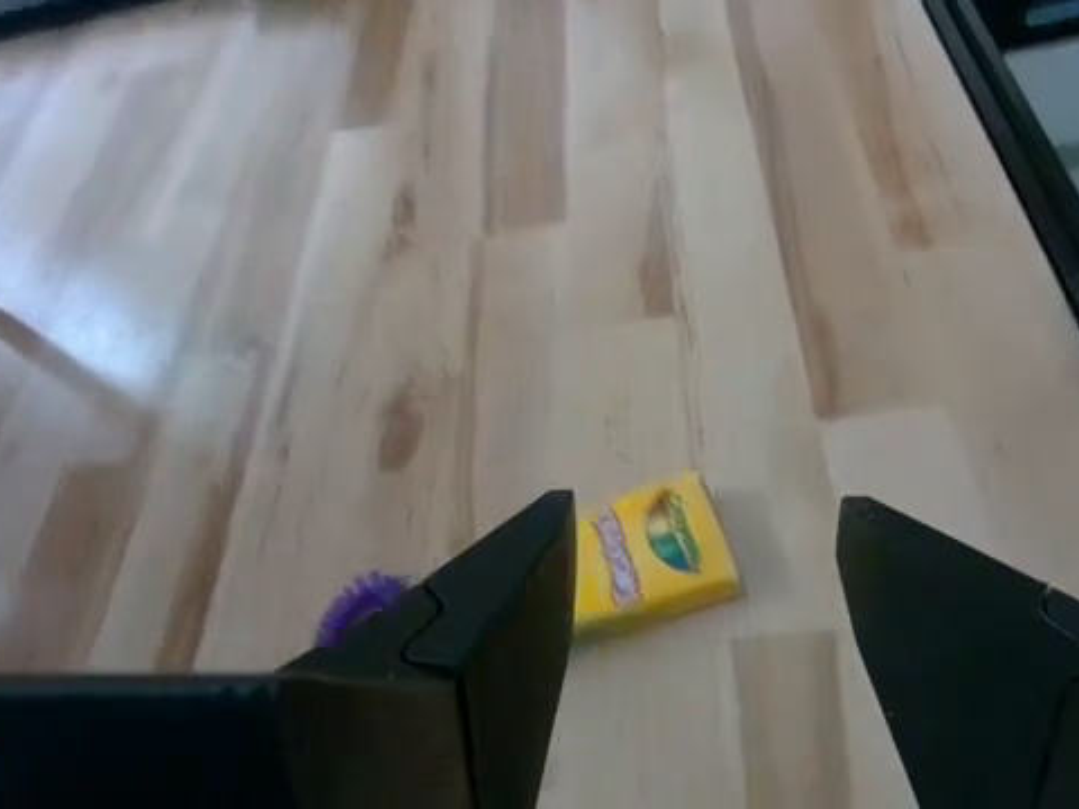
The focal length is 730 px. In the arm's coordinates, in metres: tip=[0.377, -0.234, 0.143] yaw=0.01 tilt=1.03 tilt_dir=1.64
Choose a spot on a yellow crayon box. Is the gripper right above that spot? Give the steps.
Yellow crayon box: pixel (657, 560)
Going straight down, the gripper lands at: (724, 747)
Offset right in the image ~ -0.016 m
Offset up in the image ~ 0.050 m
Image right, in the arm's axes = (cos(yaw), sin(yaw)) = (cos(0.01), sin(0.01)) = (1.000, 0.010)
Image up, in the arm's axes = (-sin(yaw), cos(yaw)) = (-0.010, 1.000)
Move = offset right * image right + offset up * image up = -0.016 * (1.000, 0.010) + 0.050 * (-0.010, 1.000) = (-0.017, 0.050) m
New position = tip + move = (0.377, -0.234) + (-0.017, 0.050) = (0.360, -0.184) m
Distance to move = sqrt((-0.017)**2 + 0.050**2) = 0.053 m
Lined up (within 0.02 m)? 0.053 >= 0.02, so no
